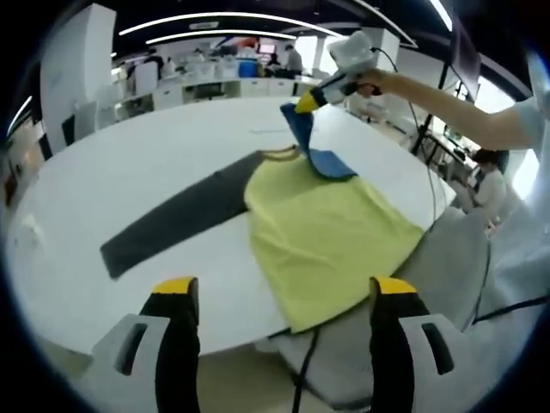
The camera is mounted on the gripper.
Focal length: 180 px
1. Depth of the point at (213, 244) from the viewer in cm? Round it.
28 cm.
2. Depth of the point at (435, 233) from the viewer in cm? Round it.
36 cm.
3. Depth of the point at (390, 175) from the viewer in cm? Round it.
53 cm.
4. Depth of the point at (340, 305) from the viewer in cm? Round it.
23 cm.
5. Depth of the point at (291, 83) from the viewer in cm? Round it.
226 cm.
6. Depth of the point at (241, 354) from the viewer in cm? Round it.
17 cm.
